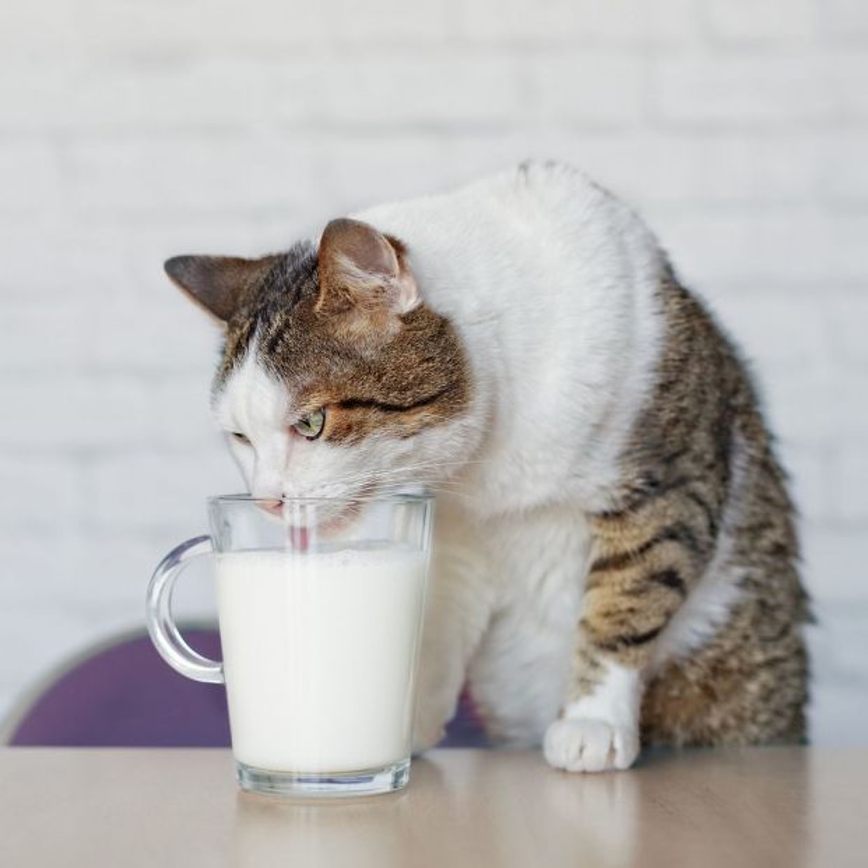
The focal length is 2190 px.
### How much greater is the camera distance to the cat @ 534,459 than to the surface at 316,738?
16.0 centimetres

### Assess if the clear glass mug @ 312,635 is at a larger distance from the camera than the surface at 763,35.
no

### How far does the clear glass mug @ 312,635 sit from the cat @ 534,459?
20.1 centimetres

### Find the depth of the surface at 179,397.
142.6 centimetres

